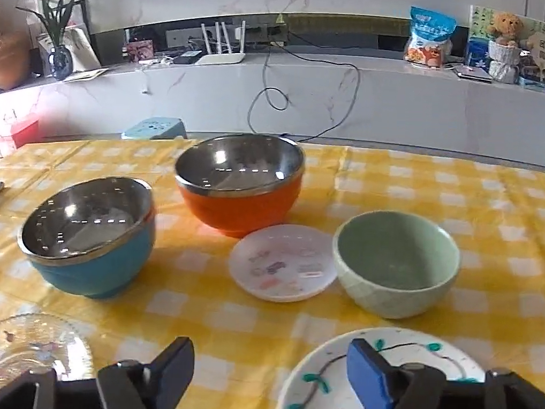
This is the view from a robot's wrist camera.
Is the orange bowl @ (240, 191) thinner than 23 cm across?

yes

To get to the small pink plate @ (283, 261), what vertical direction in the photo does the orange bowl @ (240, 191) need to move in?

down

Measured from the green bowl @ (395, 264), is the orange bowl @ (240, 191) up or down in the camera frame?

up

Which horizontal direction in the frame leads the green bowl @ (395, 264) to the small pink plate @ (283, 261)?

left

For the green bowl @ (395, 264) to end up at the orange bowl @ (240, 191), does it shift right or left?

left

